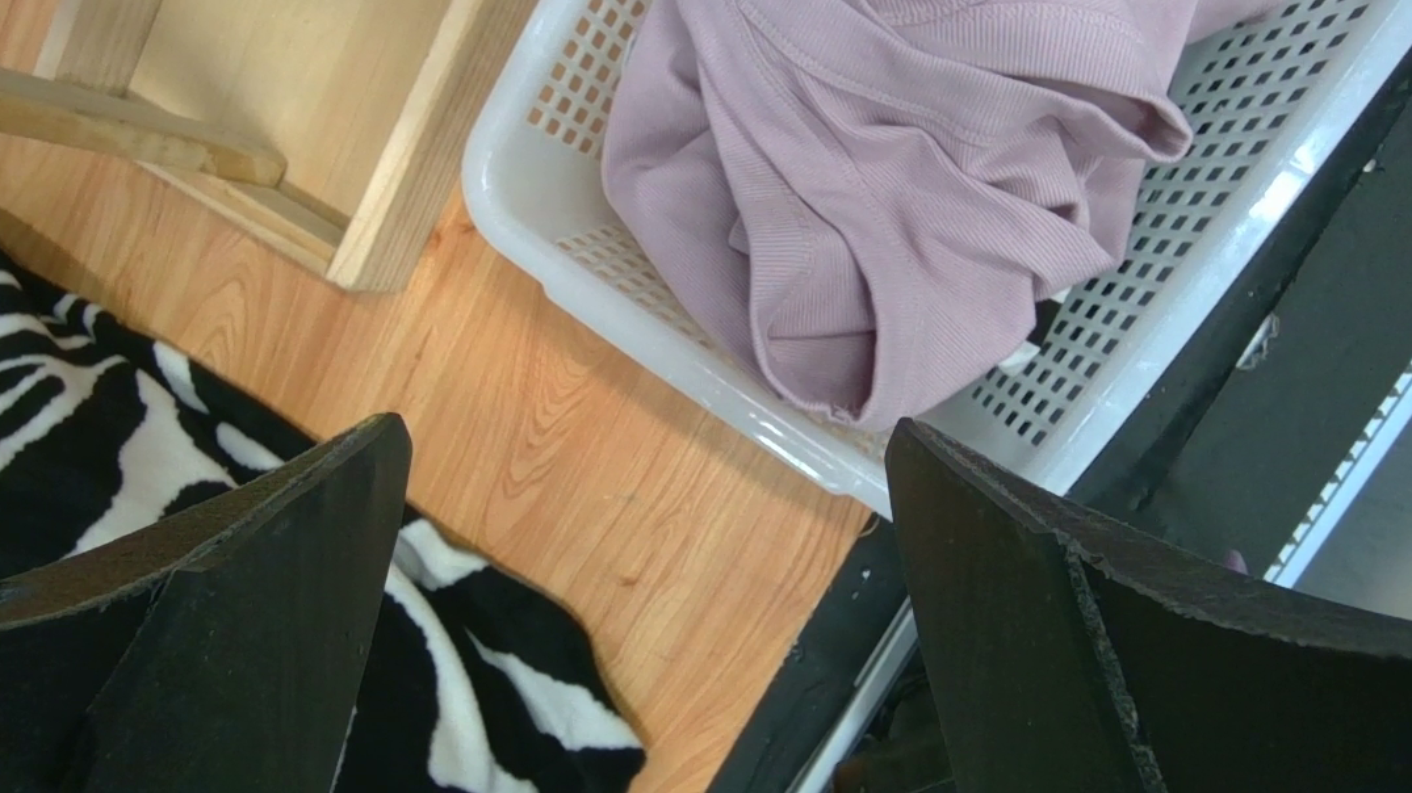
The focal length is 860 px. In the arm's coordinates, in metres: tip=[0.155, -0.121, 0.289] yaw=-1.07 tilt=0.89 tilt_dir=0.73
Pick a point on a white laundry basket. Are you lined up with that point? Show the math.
White laundry basket: pixel (1278, 82)
Going straight down, the gripper lands at: (770, 378)
Error right in the picture ≈ 0.175 m
Error up in the picture ≈ 0.108 m
Picture right, in the arm's axes = (cos(yaw), sin(yaw)) = (cos(-1.07), sin(-1.07)) = (0.480, -0.877)
Picture up, in the arm's axes = (-sin(yaw), cos(yaw)) = (0.877, 0.480)
Move = error right · picture right + error up · picture up = 0.175 · (0.480, -0.877) + 0.108 · (0.877, 0.480) = (0.179, -0.102) m
New position = tip + move = (0.155, -0.121) + (0.179, -0.102) = (0.334, -0.223) m
Distance to move = √(0.179² + (-0.102)²) = 0.206 m
Lined up (within 0.02 m)? 0.206 ≥ 0.02, so no
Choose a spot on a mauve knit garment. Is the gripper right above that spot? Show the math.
Mauve knit garment: pixel (893, 114)
Going straight down, the gripper lands at: (770, 378)
Error right in the picture ≈ 0.041 m
Error up in the picture ≈ 0.092 m
Picture right, in the arm's axes = (cos(yaw), sin(yaw)) = (cos(-1.07), sin(-1.07)) = (0.480, -0.877)
Picture up, in the arm's axes = (-sin(yaw), cos(yaw)) = (0.877, 0.480)
Move = error right · picture right + error up · picture up = 0.041 · (0.480, -0.877) + 0.092 · (0.877, 0.480) = (0.100, 0.008) m
New position = tip + move = (0.155, -0.121) + (0.100, 0.008) = (0.255, -0.113) m
Distance to move = √(0.100² + 0.008²) = 0.100 m
Lined up (within 0.02 m)? 0.100 ≥ 0.02, so no
